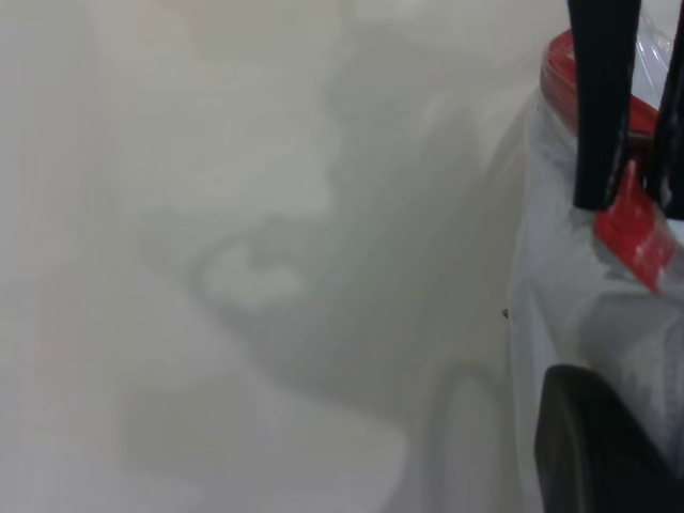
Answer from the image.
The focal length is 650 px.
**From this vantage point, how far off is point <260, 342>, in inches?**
approx. 9.8 in

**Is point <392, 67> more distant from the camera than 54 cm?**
no

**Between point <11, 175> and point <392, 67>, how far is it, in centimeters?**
approx. 17.5 cm

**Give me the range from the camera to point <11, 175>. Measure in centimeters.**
approx. 28.0 cm

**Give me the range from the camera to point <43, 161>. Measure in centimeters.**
approx. 28.3 cm

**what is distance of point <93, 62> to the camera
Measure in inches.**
approx. 12.0 in

